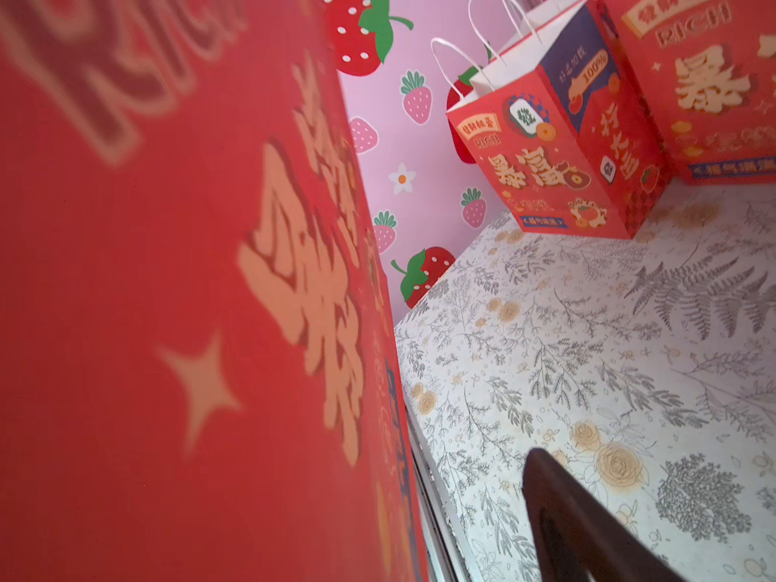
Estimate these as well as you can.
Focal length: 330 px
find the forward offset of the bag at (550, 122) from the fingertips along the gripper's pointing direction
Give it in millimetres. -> 379 millimetres
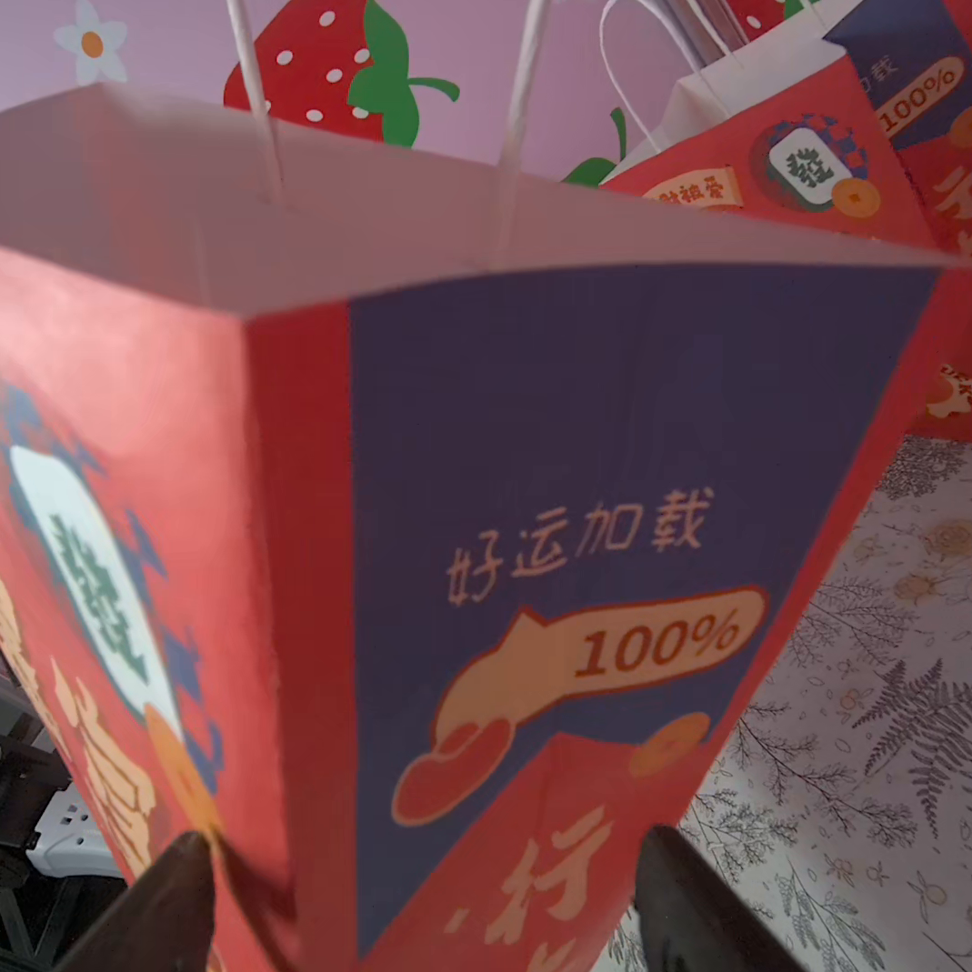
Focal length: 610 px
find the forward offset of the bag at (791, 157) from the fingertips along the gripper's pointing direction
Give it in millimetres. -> 343 millimetres
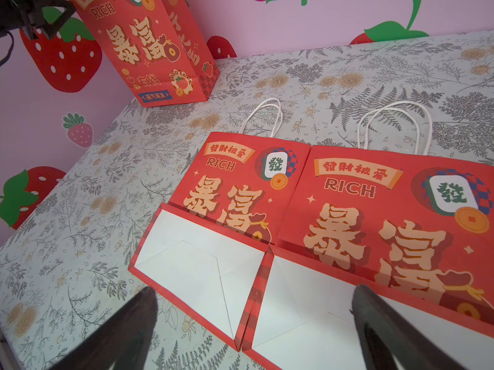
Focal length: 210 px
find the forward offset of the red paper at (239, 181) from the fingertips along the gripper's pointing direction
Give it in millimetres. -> 239 millimetres
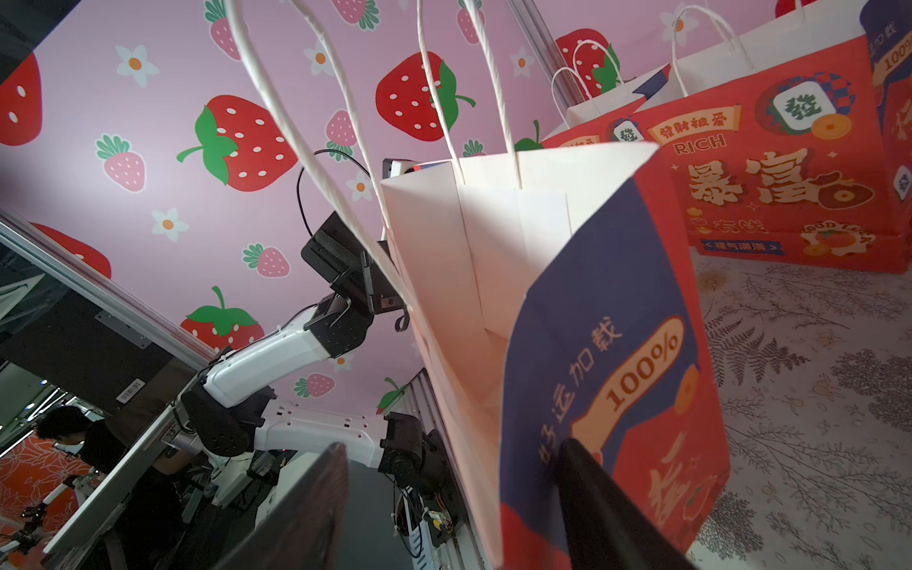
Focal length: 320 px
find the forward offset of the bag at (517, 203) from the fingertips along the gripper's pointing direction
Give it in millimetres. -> 140 millimetres
